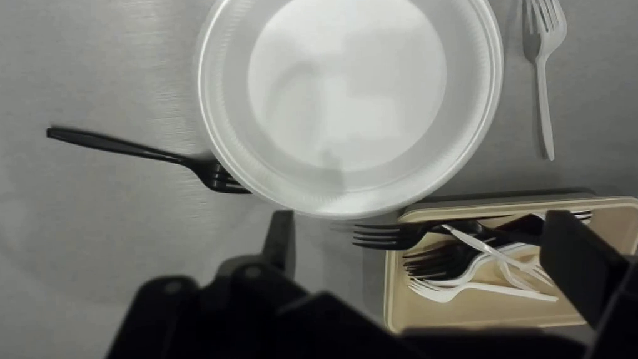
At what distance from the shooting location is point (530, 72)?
36.0 cm

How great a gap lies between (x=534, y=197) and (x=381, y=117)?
0.547ft

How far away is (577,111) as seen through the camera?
38.0 centimetres

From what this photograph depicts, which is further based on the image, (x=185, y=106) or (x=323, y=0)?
(x=185, y=106)

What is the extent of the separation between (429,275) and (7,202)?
38.4cm

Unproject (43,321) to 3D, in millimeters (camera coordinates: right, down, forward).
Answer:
(-284, 146, 485)

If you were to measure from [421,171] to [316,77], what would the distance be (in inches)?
4.89

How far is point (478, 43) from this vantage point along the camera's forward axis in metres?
0.330

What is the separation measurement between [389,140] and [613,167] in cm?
21.1

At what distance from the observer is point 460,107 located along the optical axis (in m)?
0.365

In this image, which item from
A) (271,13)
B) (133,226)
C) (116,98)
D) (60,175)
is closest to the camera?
(271,13)

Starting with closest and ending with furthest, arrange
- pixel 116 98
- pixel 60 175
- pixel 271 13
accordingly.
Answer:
pixel 271 13, pixel 116 98, pixel 60 175

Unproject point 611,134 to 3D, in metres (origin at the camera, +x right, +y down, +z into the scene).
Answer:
(0.254, -0.039, 0.393)

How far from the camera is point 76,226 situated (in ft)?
1.377

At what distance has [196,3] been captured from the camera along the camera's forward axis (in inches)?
12.55

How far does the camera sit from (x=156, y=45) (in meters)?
0.334

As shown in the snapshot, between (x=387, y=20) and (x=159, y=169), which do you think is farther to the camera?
(x=159, y=169)

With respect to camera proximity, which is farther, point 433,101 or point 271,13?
point 433,101

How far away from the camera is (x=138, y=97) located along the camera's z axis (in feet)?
1.165

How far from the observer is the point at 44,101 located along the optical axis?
0.353 m

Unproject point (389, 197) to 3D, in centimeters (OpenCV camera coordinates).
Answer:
(6.3, 1.6, 40.5)

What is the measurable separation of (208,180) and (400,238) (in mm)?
170

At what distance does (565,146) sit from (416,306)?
209 mm
